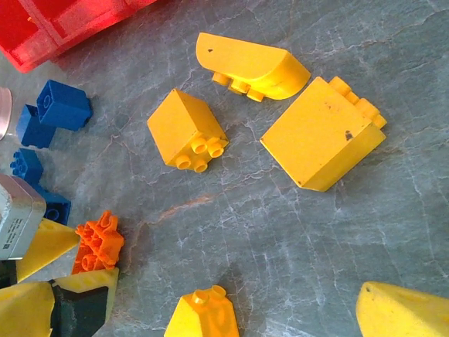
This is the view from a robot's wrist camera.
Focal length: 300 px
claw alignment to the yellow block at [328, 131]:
Right: 51 mm, then up: 37 mm
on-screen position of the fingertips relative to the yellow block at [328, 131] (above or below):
Below
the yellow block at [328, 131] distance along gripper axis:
53 mm
